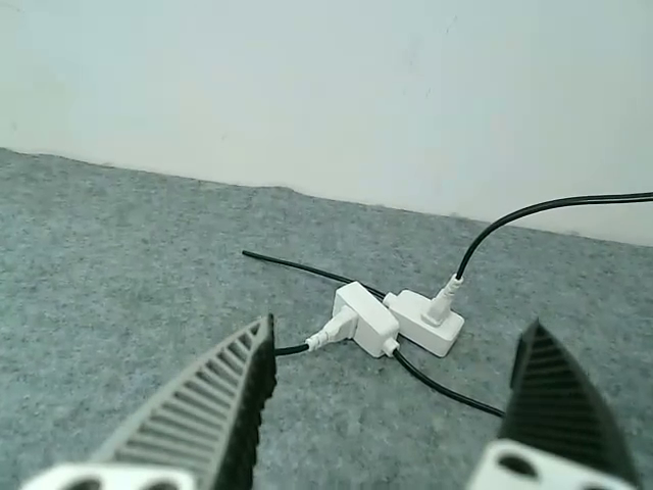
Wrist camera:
**Would you say the spot at pixel (629, 279) is behind the spot at pixel (578, 176), depth-wise, from the camera's view?**
No

**How far into the scene is the spot at pixel (561, 179), counting from the camera?**
45.6 centimetres

**Which one is closer to the lens, the spot at pixel (224, 399) or the spot at pixel (418, 357), in this image?**
The spot at pixel (224, 399)

**In three-dimensional space, how far apart are the spot at pixel (578, 176) and the spot at pixel (224, 399)?**
46.0 centimetres

**i need the depth for the spot at pixel (388, 341)**
30.2 centimetres

**the depth at the spot at pixel (574, 337)?**
33.0 centimetres

